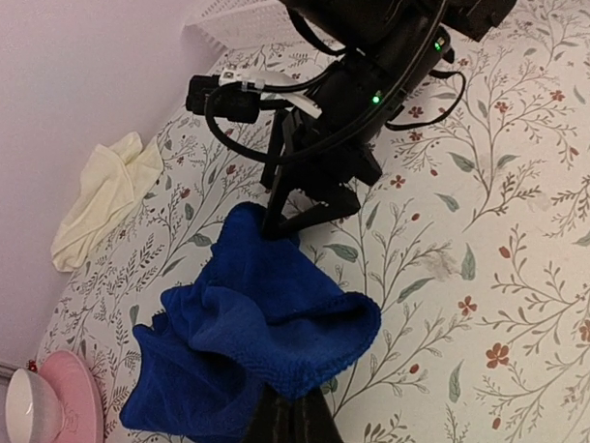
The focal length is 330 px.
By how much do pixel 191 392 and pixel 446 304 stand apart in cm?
21.9

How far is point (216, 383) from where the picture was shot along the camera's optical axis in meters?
0.23

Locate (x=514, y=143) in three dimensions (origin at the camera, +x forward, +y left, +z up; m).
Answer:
(0.265, -0.212, 0.074)

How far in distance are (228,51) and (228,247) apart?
0.49 metres

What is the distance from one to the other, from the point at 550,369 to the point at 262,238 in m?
0.25

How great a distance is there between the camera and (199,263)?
35.7 centimetres

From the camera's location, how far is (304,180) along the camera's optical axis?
0.24 meters

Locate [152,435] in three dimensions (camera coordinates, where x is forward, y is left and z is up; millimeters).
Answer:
(276, 149, -227)

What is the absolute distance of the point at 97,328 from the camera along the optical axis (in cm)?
38.4

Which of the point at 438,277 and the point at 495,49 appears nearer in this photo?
the point at 438,277

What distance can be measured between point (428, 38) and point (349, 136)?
8.7 cm

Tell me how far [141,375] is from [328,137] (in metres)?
0.28

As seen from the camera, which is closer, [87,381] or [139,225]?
[87,381]

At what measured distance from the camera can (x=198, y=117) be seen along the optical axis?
509 mm

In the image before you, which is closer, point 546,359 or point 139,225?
point 546,359

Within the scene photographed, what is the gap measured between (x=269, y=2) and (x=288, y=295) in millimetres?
399

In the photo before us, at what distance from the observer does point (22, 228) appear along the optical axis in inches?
15.80

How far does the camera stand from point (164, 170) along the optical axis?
476 millimetres

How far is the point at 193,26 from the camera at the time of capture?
0.55 meters

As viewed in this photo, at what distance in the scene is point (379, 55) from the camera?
0.639ft

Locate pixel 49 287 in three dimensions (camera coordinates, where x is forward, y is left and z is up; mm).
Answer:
(456, 424, -117)

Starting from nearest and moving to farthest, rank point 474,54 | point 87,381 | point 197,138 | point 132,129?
point 87,381 → point 474,54 → point 197,138 → point 132,129

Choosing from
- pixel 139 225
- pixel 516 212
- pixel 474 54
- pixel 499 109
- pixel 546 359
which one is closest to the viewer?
pixel 546 359
